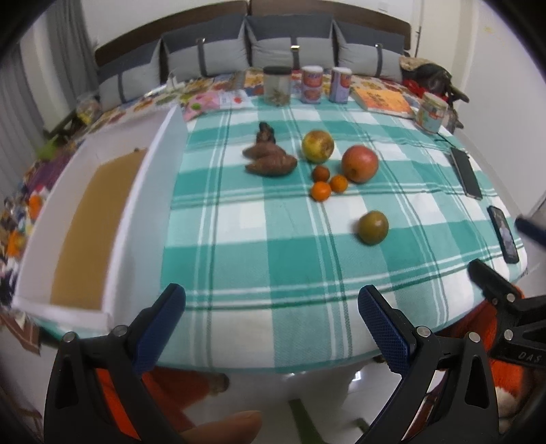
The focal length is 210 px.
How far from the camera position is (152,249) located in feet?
0.855

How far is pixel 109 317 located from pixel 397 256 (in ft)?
1.229

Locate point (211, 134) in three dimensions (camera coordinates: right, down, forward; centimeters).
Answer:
(-14.9, -23.3, 48.5)

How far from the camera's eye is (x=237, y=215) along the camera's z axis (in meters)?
0.333

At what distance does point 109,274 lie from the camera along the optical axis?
17.2 centimetres

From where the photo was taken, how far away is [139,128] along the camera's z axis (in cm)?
41.8

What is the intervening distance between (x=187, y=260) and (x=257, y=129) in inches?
14.00

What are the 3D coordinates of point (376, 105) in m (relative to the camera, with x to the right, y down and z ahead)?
(0.345, -0.390, 0.540)

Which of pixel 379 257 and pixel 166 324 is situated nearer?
pixel 166 324

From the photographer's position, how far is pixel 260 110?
547mm

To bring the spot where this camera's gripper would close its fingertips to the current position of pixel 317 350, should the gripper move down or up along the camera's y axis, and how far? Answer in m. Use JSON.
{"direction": "down", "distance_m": 0.113}

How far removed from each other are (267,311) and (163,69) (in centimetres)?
161.8

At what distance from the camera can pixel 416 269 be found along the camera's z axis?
0.857 feet

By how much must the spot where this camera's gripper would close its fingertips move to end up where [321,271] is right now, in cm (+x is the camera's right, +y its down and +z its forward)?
(6.9, 2.6, 14.2)

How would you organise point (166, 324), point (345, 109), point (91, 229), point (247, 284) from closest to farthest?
point (166, 324), point (247, 284), point (91, 229), point (345, 109)

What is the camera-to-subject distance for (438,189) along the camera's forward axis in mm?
352

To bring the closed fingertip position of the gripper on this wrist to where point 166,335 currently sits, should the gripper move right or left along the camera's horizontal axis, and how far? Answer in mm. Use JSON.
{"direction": "left", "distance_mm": 49}

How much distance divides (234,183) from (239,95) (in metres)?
0.396

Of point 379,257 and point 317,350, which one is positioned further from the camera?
point 379,257

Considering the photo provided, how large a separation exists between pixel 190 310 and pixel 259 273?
10.6 centimetres

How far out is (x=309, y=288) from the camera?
26.1cm

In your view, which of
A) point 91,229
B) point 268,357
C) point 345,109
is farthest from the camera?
point 345,109

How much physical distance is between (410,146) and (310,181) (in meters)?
0.336

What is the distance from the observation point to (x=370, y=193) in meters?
0.350

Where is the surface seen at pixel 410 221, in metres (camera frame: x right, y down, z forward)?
(0.244, -0.007, 0.311)

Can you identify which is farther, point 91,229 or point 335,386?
point 335,386

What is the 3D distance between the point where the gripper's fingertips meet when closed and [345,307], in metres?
0.162
